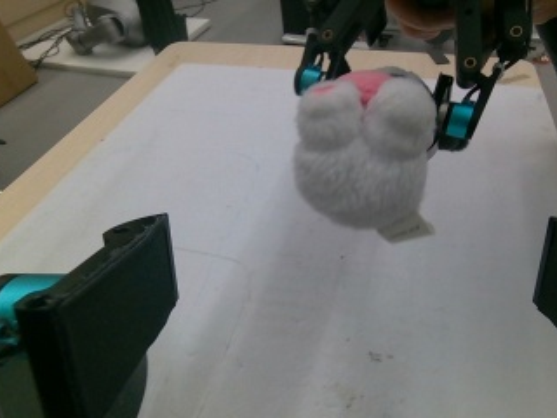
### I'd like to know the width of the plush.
About 1.7 in.

